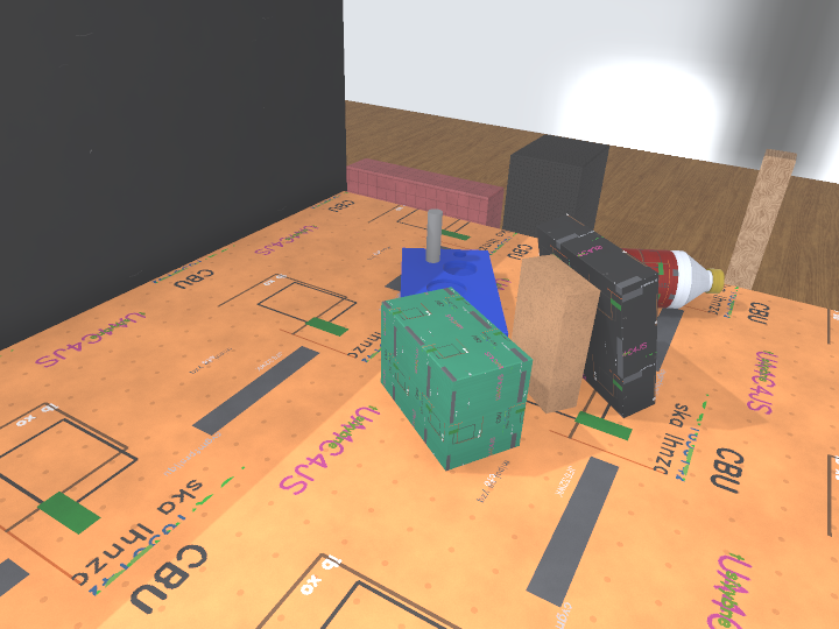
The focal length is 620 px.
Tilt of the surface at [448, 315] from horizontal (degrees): 0
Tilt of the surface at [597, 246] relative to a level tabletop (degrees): 14
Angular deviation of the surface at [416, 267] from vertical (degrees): 90
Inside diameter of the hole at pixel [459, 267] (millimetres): 42
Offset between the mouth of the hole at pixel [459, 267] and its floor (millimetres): 10
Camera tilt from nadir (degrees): 60
